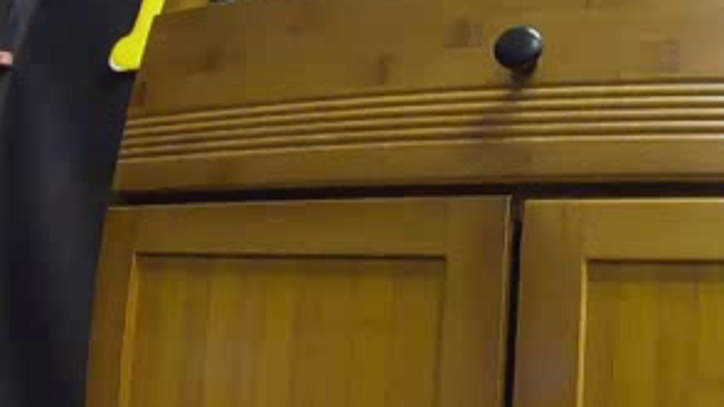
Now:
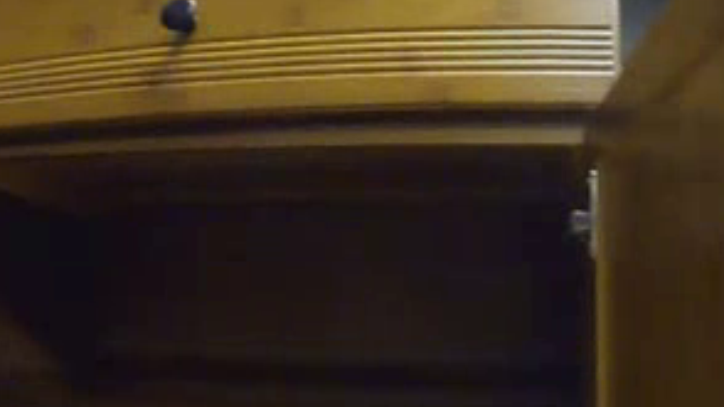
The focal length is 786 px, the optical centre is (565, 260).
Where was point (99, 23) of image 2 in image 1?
[404, 57]
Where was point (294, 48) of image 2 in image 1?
[677, 97]
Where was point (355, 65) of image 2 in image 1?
out of view
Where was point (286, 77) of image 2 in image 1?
[672, 134]
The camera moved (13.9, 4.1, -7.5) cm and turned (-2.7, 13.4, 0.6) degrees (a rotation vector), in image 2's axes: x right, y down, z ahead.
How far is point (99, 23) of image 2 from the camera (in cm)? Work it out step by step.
In image 1: (404, 57)
Lens distortion: too large to triangulate
Depth: about 46.7 cm
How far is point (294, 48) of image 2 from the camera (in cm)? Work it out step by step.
In image 1: (677, 97)
Lens distortion: too large to triangulate
Depth: about 46.9 cm
